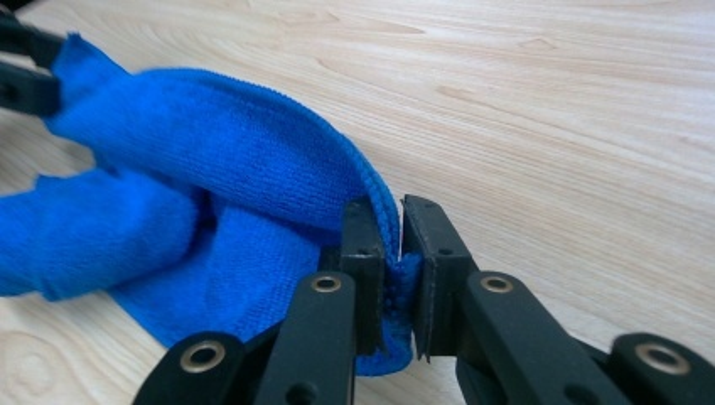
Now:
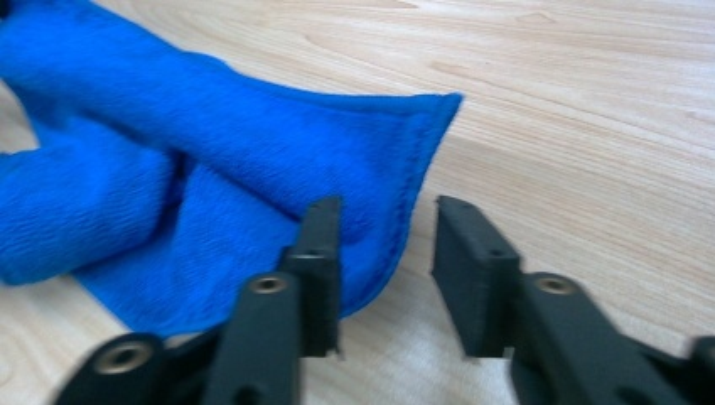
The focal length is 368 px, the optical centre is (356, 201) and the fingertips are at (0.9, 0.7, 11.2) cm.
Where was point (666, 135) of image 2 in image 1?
[660, 159]
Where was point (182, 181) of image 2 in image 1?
[210, 209]
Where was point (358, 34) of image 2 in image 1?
[368, 58]
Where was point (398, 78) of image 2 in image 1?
[406, 102]
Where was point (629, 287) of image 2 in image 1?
[625, 304]
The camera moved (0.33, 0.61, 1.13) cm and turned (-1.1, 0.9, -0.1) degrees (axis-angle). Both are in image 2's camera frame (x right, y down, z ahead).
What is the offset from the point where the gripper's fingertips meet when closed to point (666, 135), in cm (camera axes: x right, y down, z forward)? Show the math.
Match in image 1: (660, 159)
Lens distortion: small
With the camera's turn undone = (660, 159) rotated by (1.1, -0.9, 0.1) degrees = (651, 153)
Disparity in y = 153 - 135 = 18 px
Pixels from centre = 153 - 201 = -48 px
Depth = (focal length * move down - pixels from centre * move ahead) / disparity = (368 * 0.61 - (-48) * 1.13) / 18 = (224.48 - (-54.24)) / 18 = 278.72 / 18 = 15.5 cm
Right of the camera = (x - centre x) * depth / focal length = (666 - 356) * 15.5 / 368 = 13.1 cm
Down from the camera = (y - centre y) * depth / focal length = (135 - 201) * 15.5 / 368 = -2.8 cm
Offset = (right, down, depth) - fingertips = (13.1, -2.8, 15.5) - (0.9, 0.7, 11.2) = (12.2, -3.5, 4.3) cm
Between the fingers? no
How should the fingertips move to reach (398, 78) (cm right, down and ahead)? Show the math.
Match in image 1: (406, 102)
Lens distortion: small
With the camera's turn undone = (406, 102) rotated by (1.1, -0.9, 0.1) degrees = (401, 95)
Disparity in y = 95 - 78 = 17 px
Pixels from centre = 95 - 201 = -106 px
Depth = (focal length * move down - pixels from centre * move ahead) / disparity = (368 * 0.61 - (-106) * 1.13) / 17 = (224.48 - (-119.78)) / 17 = 344.26 / 17 = 20.3 cm
Right of the camera = (x - centre x) * depth / focal length = (398 - 356) * 20.3 / 368 = 2.3 cm
Down from the camera = (y - centre y) * depth / focal length = (78 - 201) * 20.3 / 368 = -6.8 cm
Offset = (right, down, depth) - fingertips = (2.3, -6.8, 20.3) - (0.9, 0.7, 11.2) = (1.4, -7.5, 9.1) cm
Between the fingers? no
